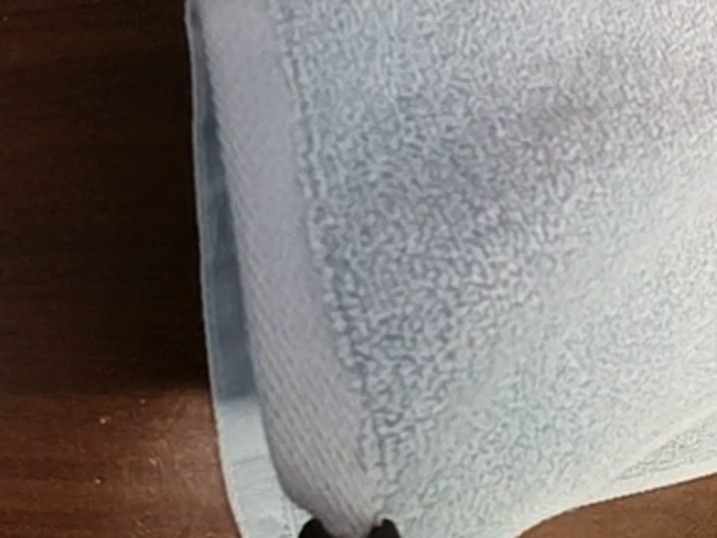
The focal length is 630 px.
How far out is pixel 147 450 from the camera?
0.15 metres

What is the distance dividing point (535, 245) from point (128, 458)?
113 millimetres

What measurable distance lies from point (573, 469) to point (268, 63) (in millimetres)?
122

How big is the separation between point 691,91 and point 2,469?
211mm

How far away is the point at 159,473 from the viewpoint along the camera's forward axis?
15.5 centimetres

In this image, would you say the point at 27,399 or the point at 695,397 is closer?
the point at 27,399

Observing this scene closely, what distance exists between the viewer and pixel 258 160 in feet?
0.37

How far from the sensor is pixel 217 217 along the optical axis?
14.3cm

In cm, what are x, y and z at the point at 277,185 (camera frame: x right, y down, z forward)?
(-1.5, -1.5, 11.3)

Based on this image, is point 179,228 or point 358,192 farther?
point 179,228

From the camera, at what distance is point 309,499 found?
94 mm

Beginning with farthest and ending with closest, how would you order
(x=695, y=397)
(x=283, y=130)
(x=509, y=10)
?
1. (x=695, y=397)
2. (x=509, y=10)
3. (x=283, y=130)

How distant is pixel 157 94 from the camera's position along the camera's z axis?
138 millimetres

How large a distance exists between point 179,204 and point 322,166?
4.2 centimetres

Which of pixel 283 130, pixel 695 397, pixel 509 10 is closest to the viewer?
pixel 283 130

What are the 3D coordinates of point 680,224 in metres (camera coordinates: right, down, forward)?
(0.086, -0.011, 0.154)

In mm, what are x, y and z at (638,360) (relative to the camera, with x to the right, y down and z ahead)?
(73, 25, 155)

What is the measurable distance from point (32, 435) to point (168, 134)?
0.280 ft

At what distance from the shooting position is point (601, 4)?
14.4 centimetres

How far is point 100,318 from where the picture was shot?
0.14 meters

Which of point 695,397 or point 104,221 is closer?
point 104,221

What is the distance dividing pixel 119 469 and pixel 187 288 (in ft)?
0.17

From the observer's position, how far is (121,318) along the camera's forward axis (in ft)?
0.48
